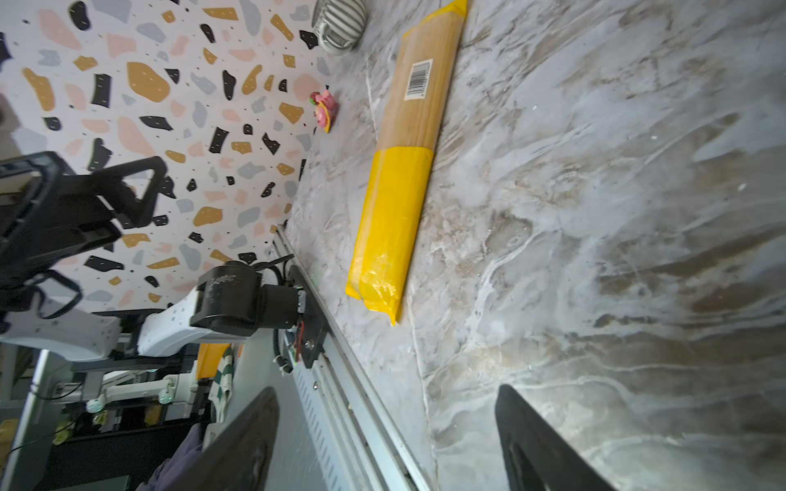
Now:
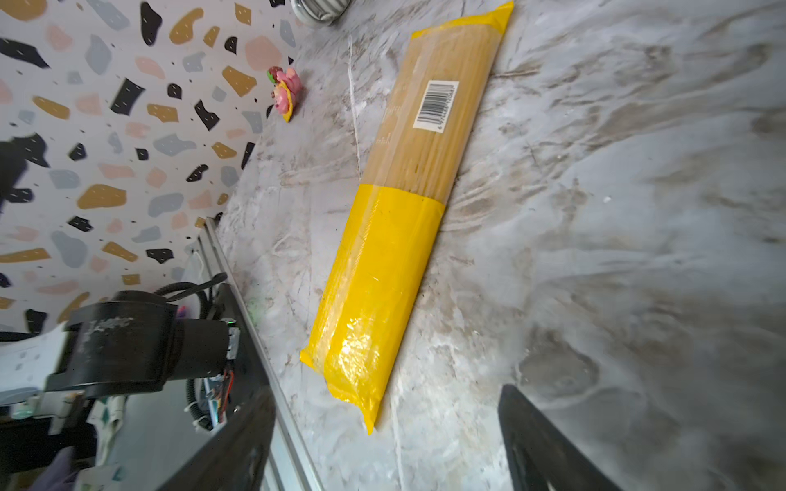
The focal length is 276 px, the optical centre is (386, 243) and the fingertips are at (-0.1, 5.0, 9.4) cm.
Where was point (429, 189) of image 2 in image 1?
[419, 140]
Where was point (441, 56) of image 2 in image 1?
[420, 43]
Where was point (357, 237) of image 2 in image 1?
[374, 189]
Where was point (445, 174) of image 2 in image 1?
[429, 127]
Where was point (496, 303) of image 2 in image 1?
[469, 206]
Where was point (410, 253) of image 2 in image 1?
[409, 189]
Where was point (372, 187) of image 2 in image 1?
[381, 151]
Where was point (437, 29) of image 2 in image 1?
[417, 25]
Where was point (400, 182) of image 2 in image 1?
[399, 142]
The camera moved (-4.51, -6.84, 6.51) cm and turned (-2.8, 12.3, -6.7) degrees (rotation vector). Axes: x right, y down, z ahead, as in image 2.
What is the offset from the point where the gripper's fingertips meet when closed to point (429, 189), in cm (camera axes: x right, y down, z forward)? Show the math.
In image 1: (419, 140)
Lens distortion: small, but non-square pixels can throw off triangulation
Depth by eye ≈ 20.0 cm
Right of the camera ≈ 3.1 cm
Down from the camera ≈ -3.7 cm
Offset = (right, down, depth) − fingertips = (3.1, -3.7, 20.0) − (-0.1, 5.0, 9.4) = (3.2, -8.7, 10.6) cm
Between the fingers? no
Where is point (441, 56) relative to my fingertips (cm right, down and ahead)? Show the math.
In image 1: (420, 43)
Lens distortion: small
With the camera's turn undone = (420, 43) rotated by (2.8, -12.3, 6.7) degrees = (385, 26)
Parallax in x = 385 − 441 = -56 px
Pixels from centre = 385 − 386 = -1 px
Depth = (focal length × move right − pixels from centre × move ahead) / parallax = (276 × (-4.51) − (-1) × 6.51) / (-56) = (-1244.76 − (-6.51)) / (-56) = -1238.25 / (-56) = 22.1 cm
Right of the camera ≈ 4.5 cm
Down from the camera ≈ -14.0 cm
Offset = (right, down, depth) − fingertips = (4.5, -14.0, 22.1) − (-0.1, 5.0, 9.4) = (4.6, -19.0, 12.7) cm
Between the fingers? no
